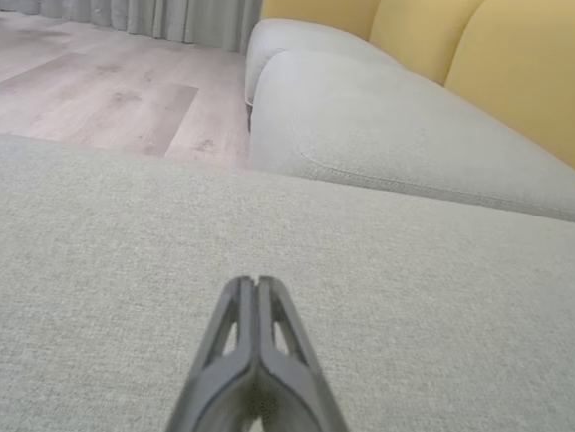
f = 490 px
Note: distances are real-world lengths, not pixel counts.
The distance separating the spot at 173,172 and the spot at 497,200 is roughly 0.5 metres.
The spot at 173,172 is more remote from the camera than the spot at 136,390 by 0.2 metres.
Measured from the camera, the farther of the spot at 39,131 and the spot at 497,200 is the spot at 39,131.
Looking at the spot at 16,8 and the spot at 134,49, what sits nearer the lens is the spot at 134,49.
